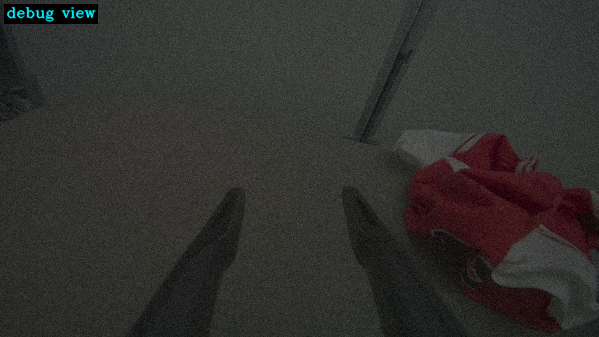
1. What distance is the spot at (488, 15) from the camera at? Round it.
56 centimetres.
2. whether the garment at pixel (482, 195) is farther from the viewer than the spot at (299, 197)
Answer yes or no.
No.
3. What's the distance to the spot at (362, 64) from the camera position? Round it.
63 centimetres.
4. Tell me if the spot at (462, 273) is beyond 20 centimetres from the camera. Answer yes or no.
Yes.
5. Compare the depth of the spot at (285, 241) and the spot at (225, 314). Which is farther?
The spot at (285, 241).
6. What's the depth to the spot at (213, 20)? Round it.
56 centimetres.
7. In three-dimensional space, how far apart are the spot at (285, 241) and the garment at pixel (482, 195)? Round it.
17 centimetres.
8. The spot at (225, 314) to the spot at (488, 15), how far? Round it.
79 centimetres.
